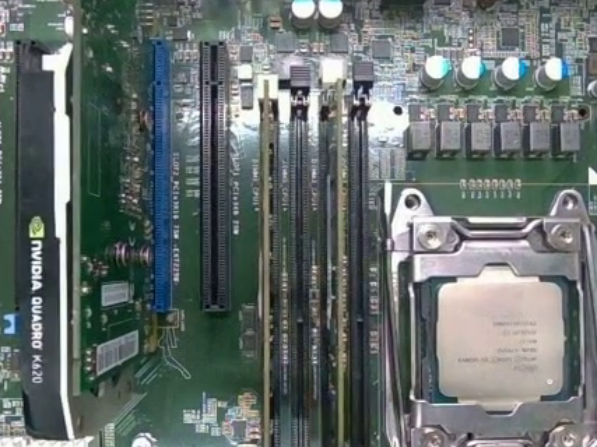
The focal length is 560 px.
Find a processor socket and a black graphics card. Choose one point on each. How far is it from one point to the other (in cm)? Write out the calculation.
Processor socket: pixel (501, 334), depth ≈ 18.7 cm
Black graphics card: pixel (44, 273), depth ≈ 12.0 cm
Difference in the image plane ≈ 12.4 cm
Depth difference = 18.7 − 12.0 = 6.7 cm
Total distance = √(difference in the image plane² + depth difference²) = √(12.4² + 6.7²) = 14.1 cm
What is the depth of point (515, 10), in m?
0.196
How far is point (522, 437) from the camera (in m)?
0.188
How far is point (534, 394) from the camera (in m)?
0.187
